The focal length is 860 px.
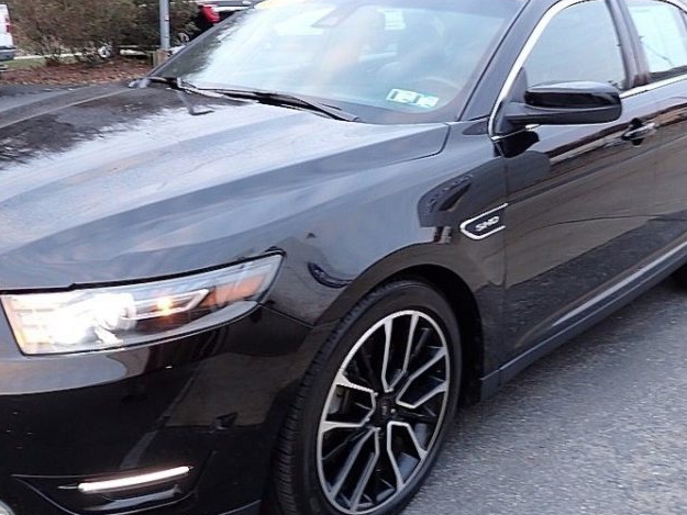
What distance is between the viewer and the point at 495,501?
294 centimetres

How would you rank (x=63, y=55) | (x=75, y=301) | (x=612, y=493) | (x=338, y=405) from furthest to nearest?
(x=63, y=55)
(x=612, y=493)
(x=338, y=405)
(x=75, y=301)

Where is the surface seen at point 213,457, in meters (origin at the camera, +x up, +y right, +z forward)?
(-0.50, -0.33, 2.18)

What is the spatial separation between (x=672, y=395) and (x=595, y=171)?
104cm

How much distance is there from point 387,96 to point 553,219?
76 centimetres

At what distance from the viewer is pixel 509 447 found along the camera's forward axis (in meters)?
3.28

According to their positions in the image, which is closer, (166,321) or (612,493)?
(166,321)

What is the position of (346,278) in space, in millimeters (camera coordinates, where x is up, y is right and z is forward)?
(-56, 8, 2356)

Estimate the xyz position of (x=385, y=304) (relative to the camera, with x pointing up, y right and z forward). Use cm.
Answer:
(-14, 12, 253)

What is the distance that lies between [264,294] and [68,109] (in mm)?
1657

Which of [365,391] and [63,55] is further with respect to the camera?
[63,55]

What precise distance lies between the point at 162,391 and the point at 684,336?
10.3 feet

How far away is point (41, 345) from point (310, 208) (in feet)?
2.61

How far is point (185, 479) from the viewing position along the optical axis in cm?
216

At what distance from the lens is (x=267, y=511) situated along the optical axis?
248 centimetres

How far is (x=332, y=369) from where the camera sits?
2.39 meters

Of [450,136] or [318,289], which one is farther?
[450,136]

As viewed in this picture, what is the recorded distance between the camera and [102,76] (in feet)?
50.7

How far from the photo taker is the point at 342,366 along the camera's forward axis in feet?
7.98

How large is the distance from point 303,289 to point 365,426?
0.58 metres

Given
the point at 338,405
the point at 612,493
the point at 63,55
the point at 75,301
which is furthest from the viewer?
the point at 63,55

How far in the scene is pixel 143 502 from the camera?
2.13 metres

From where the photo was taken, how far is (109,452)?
206cm
